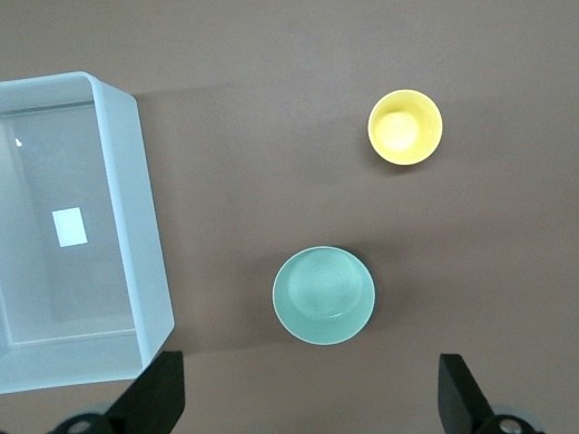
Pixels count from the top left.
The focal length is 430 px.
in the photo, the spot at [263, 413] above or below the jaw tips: Below.
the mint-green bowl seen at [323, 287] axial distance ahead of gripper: 38 cm.
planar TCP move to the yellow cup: Right by 9 cm / up by 12 cm.
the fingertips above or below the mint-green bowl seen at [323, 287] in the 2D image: Below.
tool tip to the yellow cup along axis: 37 cm.
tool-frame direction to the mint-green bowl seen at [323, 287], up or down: Down.
